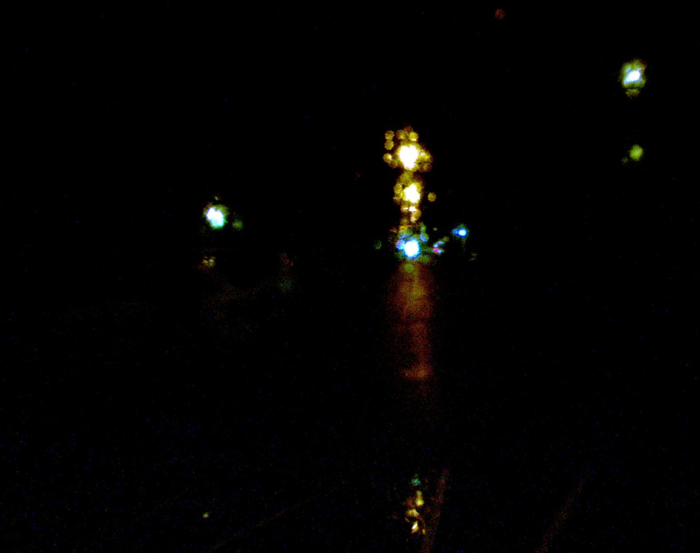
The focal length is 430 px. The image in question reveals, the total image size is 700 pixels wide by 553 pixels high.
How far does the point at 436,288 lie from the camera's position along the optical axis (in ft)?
53.8

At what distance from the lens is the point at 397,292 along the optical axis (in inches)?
636

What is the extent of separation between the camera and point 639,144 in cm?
1307

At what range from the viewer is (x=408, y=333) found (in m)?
8.31

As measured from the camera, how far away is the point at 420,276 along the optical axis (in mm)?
23085

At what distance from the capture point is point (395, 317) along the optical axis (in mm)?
10472

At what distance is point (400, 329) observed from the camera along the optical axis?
892cm

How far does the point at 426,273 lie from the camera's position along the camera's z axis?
25093 millimetres
